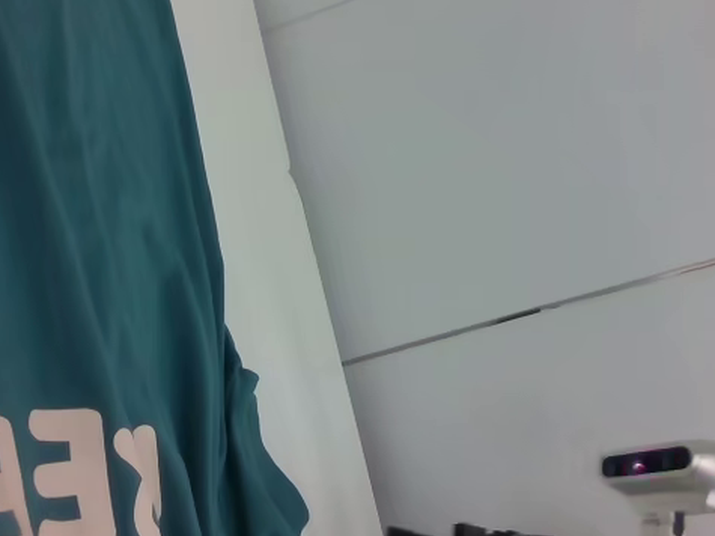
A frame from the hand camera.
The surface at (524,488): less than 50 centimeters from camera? nope
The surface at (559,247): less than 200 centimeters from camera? yep
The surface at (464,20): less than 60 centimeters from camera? nope
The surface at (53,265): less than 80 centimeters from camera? yep
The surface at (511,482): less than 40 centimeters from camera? nope
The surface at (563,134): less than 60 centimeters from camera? nope
